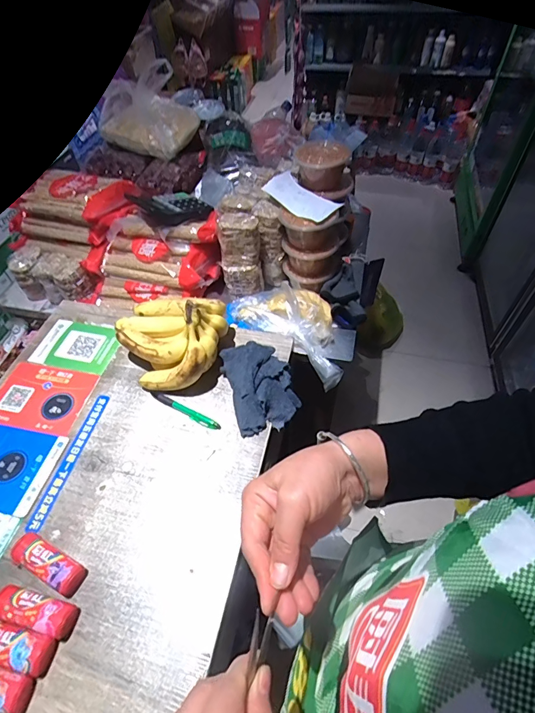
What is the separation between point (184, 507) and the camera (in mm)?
539

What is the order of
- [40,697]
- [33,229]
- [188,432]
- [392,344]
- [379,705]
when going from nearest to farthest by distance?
[379,705]
[40,697]
[188,432]
[33,229]
[392,344]

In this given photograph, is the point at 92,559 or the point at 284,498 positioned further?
the point at 92,559

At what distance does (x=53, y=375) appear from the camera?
2.248 feet

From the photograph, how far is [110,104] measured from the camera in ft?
3.312

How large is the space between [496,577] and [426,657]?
5.4cm

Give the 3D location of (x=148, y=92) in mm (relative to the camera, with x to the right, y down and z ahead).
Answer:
(-308, -683, 1006)

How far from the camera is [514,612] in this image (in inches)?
6.80

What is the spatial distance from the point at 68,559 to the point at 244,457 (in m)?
0.256

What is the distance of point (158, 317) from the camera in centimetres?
68.8

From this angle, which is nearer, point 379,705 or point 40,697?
point 379,705

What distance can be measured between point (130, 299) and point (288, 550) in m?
0.682

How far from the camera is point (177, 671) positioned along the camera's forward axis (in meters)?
0.428

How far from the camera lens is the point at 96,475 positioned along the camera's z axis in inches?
22.49

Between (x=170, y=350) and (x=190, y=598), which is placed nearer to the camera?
(x=190, y=598)

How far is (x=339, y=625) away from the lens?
385 millimetres

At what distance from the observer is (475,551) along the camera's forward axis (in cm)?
21.3

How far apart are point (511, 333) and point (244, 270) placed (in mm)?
1365

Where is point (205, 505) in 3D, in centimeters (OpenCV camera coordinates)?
(-8.5, 20.7, 53.8)

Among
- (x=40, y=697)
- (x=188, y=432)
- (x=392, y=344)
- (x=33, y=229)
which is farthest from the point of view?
(x=392, y=344)

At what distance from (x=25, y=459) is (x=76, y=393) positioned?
0.126 metres

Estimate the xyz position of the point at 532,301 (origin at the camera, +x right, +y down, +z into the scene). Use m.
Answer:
(1.018, -0.209, 1.493)
